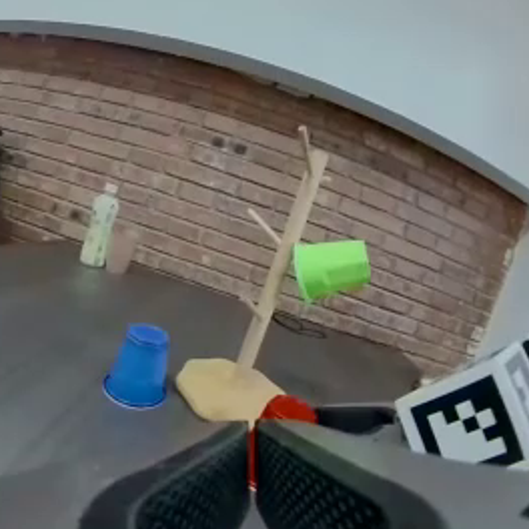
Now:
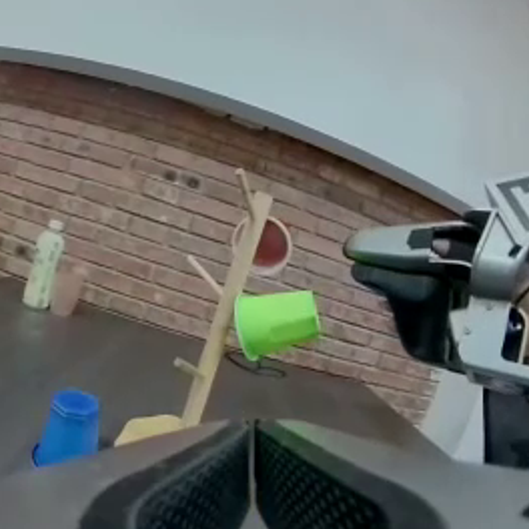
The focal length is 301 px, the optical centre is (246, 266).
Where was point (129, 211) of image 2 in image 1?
[178, 176]
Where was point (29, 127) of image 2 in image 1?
[80, 98]
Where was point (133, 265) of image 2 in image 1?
[182, 228]
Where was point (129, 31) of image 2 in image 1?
[176, 2]
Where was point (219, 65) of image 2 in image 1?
[266, 34]
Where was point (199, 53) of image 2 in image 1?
[246, 22]
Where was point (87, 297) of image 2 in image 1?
[138, 258]
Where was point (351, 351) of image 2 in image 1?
[390, 319]
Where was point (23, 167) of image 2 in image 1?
[75, 136]
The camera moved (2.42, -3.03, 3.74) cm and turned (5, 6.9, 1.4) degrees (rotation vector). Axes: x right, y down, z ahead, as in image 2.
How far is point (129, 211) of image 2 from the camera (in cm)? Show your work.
In image 1: (178, 176)
Lens distortion: too large to triangulate
Depth by eye ≈ 86.6 cm
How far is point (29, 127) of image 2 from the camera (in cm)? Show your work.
In image 1: (80, 98)
Lens distortion: too large to triangulate
Depth by eye ≈ 81.8 cm
